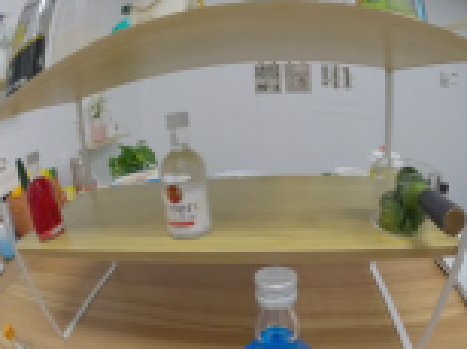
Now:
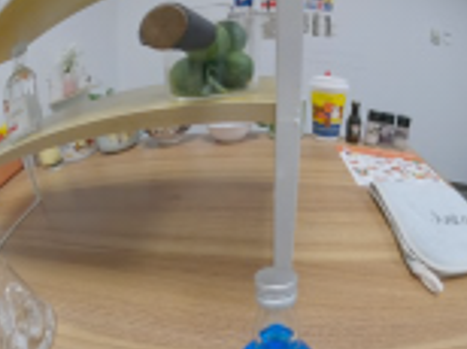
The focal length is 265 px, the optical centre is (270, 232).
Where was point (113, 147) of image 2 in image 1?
hidden
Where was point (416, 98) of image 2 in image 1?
[430, 143]
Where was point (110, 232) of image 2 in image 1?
[241, 311]
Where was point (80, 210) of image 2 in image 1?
[187, 286]
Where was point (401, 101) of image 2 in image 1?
[416, 148]
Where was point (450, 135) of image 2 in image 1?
[461, 174]
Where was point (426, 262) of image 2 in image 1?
out of view
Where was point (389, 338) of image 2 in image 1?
out of view
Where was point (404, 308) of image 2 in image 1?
out of view
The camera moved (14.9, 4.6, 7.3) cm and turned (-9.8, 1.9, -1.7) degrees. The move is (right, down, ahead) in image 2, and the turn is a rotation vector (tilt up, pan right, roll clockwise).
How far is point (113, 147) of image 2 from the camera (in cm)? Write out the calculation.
In image 1: hidden, so can't triangulate
Depth ≈ 51.9 cm
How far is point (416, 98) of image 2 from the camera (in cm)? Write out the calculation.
In image 1: (430, 143)
Lens distortion: too large to triangulate
Depth ≈ 166.8 cm
